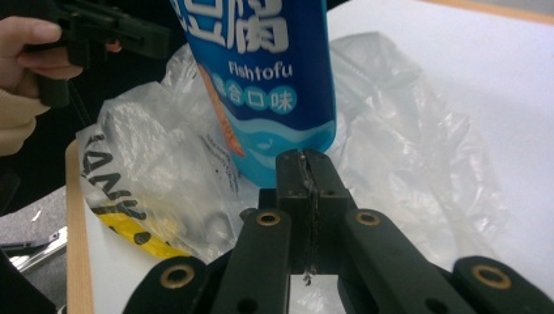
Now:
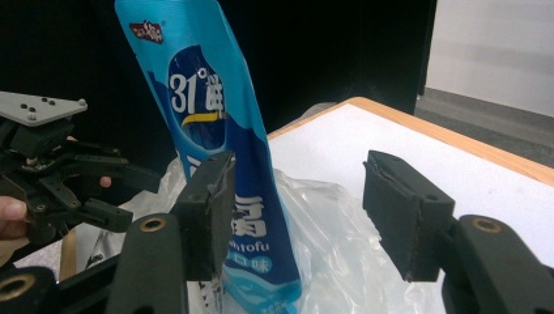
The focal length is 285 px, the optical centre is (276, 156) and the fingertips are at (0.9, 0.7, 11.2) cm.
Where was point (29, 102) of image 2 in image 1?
out of view
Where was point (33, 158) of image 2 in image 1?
out of view
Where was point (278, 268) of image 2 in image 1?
[305, 105]
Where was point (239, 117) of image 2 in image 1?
out of view
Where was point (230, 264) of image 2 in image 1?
[243, 116]
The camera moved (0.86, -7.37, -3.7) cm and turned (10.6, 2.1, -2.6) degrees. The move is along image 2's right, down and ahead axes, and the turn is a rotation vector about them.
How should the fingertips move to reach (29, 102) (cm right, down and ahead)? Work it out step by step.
Same point in image 1: out of view, so can't triangulate
Estimated depth ≈ 23.4 cm
Right of the camera ≈ -20.5 cm
Down from the camera ≈ -4.5 cm
From the fingertips = (right, down, depth) - fingertips = (-20.5, -4.5, 23.4) - (0.9, 0.7, 11.2) = (-21.4, -5.2, 12.2) cm
Would closing now pinch that exact spot? no
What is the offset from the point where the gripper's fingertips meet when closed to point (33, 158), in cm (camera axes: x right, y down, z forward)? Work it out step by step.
Same point in image 1: out of view, so can't triangulate
Estimated depth ≈ 24.4 cm
Right of the camera ≈ -21.0 cm
Down from the camera ≈ 0.2 cm
From the fingertips = (right, down, depth) - fingertips = (-21.0, 0.2, 24.4) - (0.9, 0.7, 11.2) = (-21.9, -0.5, 13.2) cm
Would closing now pinch that exact spot? no
